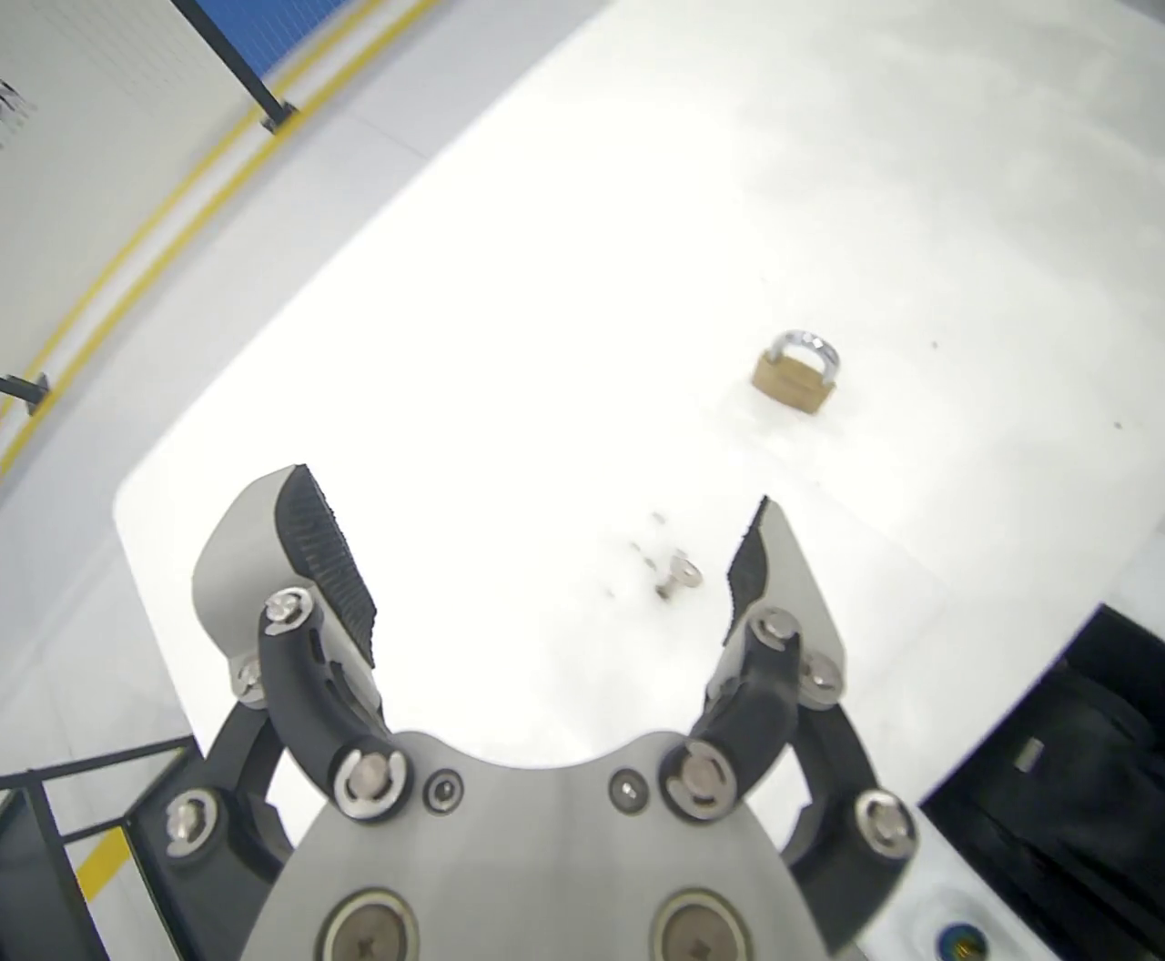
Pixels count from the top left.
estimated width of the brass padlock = 4.1 centimetres
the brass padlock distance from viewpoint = 25.2 centimetres
